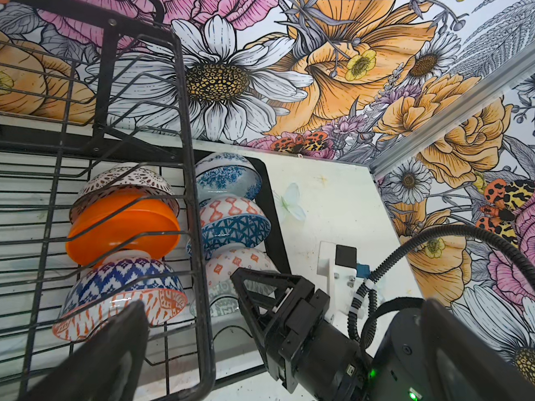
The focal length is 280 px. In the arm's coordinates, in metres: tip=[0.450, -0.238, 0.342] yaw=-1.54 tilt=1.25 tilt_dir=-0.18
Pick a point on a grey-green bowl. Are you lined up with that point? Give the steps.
Grey-green bowl: pixel (221, 264)
Going straight down, the gripper lands at: (201, 356)
Error right in the picture ≈ 0.062 m
Error up in the picture ≈ 0.116 m
Picture right, in the arm's axes = (cos(yaw), sin(yaw)) = (cos(-1.54), sin(-1.54)) = (0.031, -1.000)
Picture up, in the arm's axes = (-sin(yaw), cos(yaw)) = (1.000, 0.031)
Move = error right × picture right + error up × picture up = 0.062 × (0.031, -1.000) + 0.116 × (1.000, 0.031) = (0.118, -0.058) m
Goal = tip + move = (0.450, -0.238) + (0.118, -0.058) = (0.568, -0.296) m
Distance to move = √(0.118² + (-0.058)²) = 0.131 m
Lined up (within 0.02 m)? 0.131 ≥ 0.02, so no
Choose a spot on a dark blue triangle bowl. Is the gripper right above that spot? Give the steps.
Dark blue triangle bowl: pixel (233, 227)
Going straight down, the gripper lands at: (201, 356)
Error right in the picture ≈ 0.065 m
Error up in the picture ≈ 0.155 m
Picture right, in the arm's axes = (cos(yaw), sin(yaw)) = (cos(-1.54), sin(-1.54)) = (0.031, -1.000)
Picture up, in the arm's axes = (-sin(yaw), cos(yaw)) = (1.000, 0.031)
Move = error right × picture right + error up × picture up = 0.065 × (0.031, -1.000) + 0.155 × (1.000, 0.031) = (0.157, -0.060) m
Goal = tip + move = (0.450, -0.238) + (0.157, -0.060) = (0.607, -0.298) m
Distance to move = √(0.157² + (-0.060)²) = 0.168 m
Lined up (within 0.02 m)? 0.168 ≥ 0.02, so no
